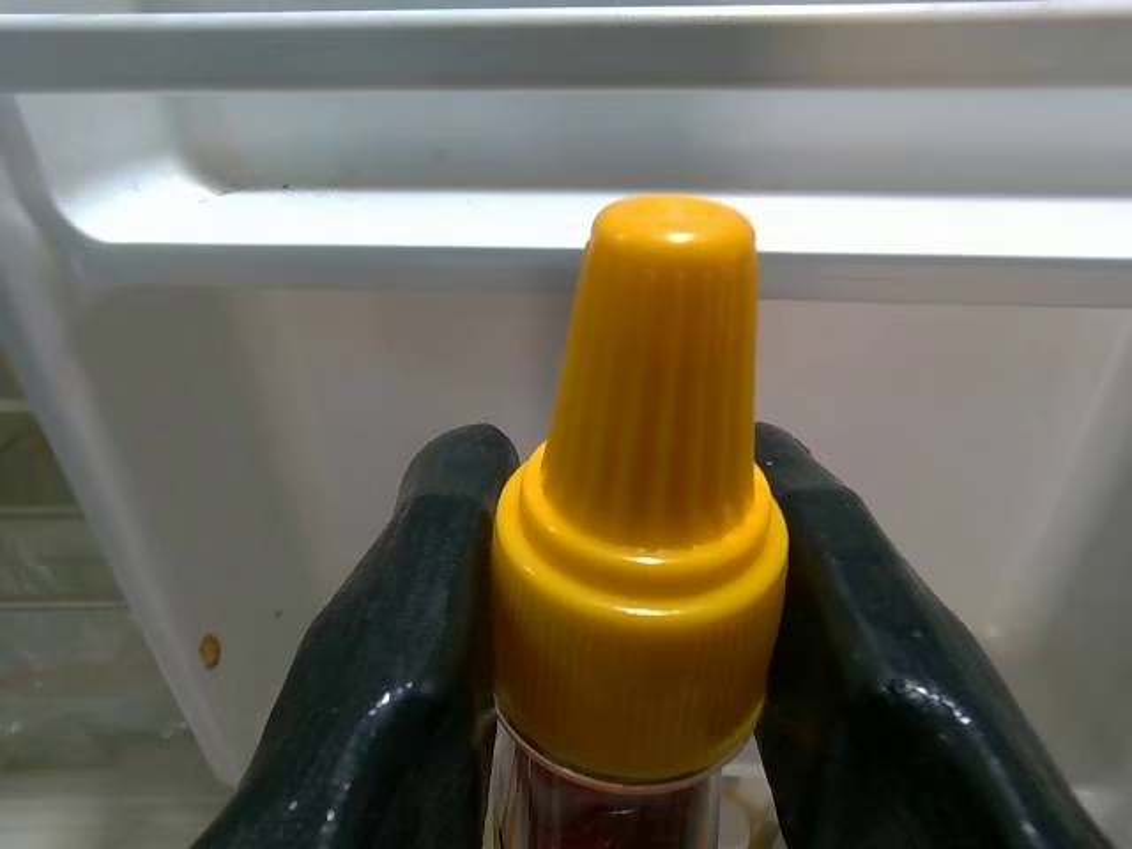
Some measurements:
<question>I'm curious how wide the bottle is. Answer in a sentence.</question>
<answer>The width across the bottle works out to 25 millimetres.</answer>
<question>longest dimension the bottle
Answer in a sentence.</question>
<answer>A ruler laid along the bottle would read about 54 millimetres.</answer>
